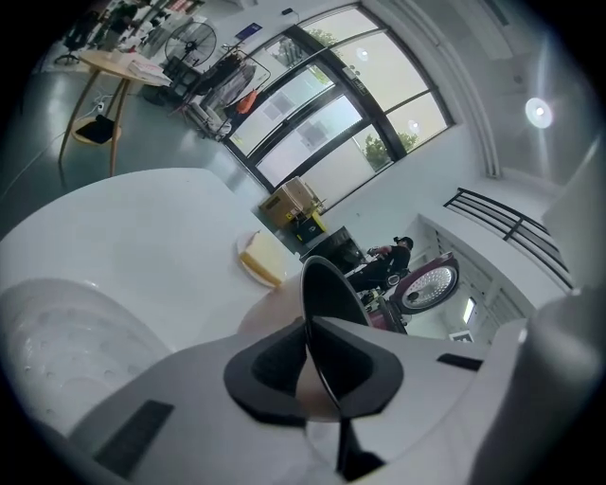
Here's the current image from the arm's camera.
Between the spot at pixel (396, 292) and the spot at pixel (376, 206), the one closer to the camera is the spot at pixel (396, 292).
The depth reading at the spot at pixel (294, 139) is 8 ft.
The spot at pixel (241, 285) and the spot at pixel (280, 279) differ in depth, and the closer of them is the spot at pixel (241, 285).
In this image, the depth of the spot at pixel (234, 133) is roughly 7 ft.
